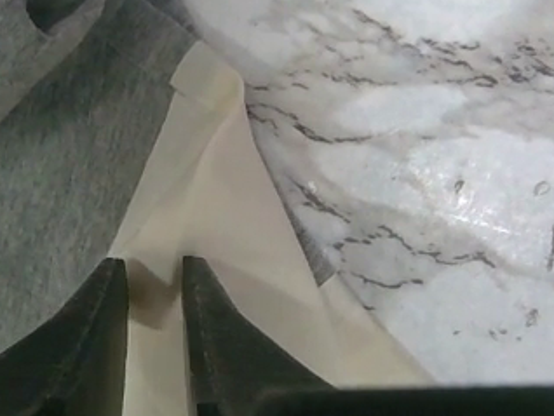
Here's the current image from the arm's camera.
### Depth reading at the point at [345, 237]? Answer in a sentence.
It's roughly 17 cm from the lens.

### What depth does the camera see the cream sheet at [220, 199] at? Tell me briefly.
Looks like 16 cm.

### Please tell me the depth of the marble table at [453, 148] as seen from the camera. Tell me briefly.
About 17 cm.

### For this image, determine the depth of the point at [222, 73]. Tell me briefly.
Looks like 16 cm.

